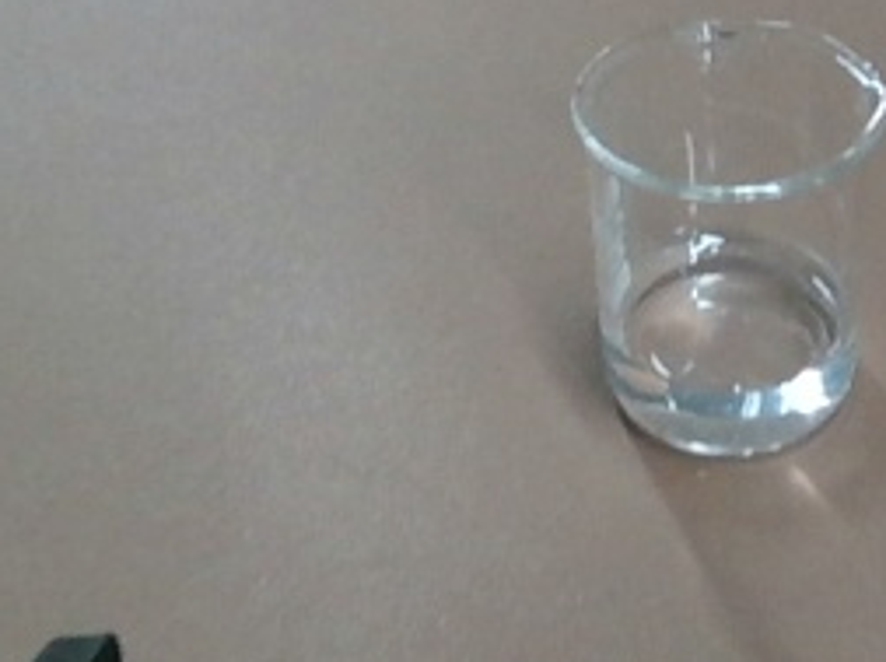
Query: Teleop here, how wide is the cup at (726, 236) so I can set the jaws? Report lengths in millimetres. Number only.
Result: 43
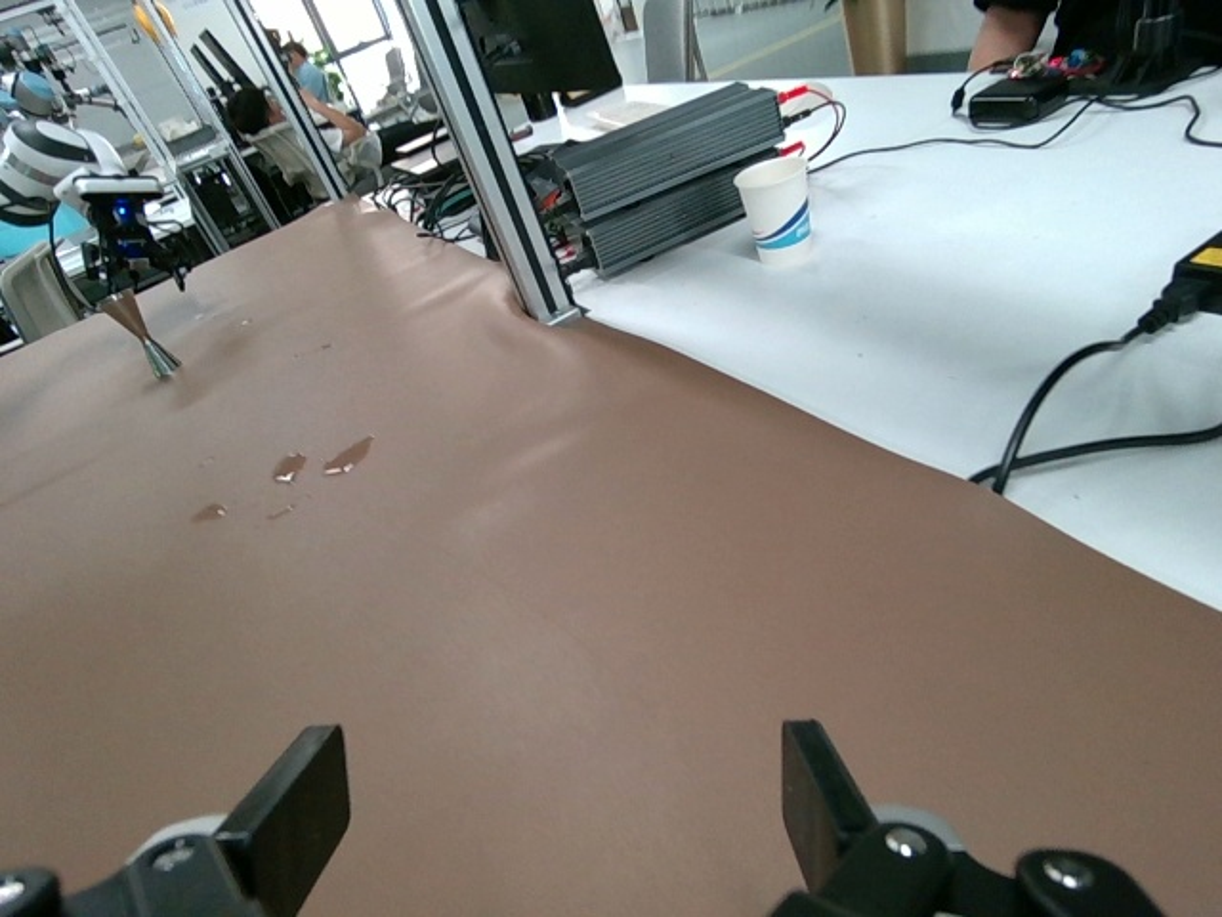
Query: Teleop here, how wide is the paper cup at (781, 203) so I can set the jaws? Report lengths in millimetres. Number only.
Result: 57
